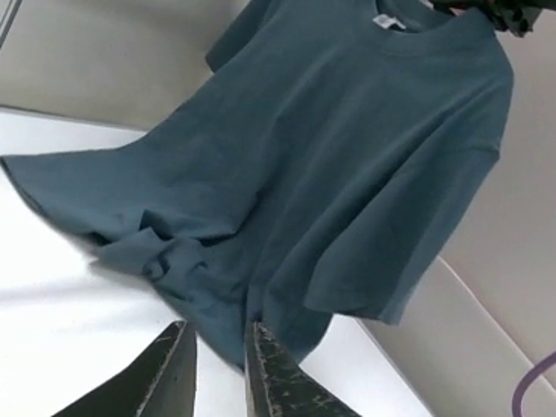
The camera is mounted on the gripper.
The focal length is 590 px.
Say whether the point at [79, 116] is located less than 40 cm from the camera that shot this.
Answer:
no
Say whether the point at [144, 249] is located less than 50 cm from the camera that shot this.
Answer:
no
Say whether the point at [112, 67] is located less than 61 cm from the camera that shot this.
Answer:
no
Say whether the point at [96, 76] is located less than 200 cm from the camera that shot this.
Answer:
yes
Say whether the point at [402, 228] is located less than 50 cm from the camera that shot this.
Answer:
no
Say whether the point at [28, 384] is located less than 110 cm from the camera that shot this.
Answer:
yes
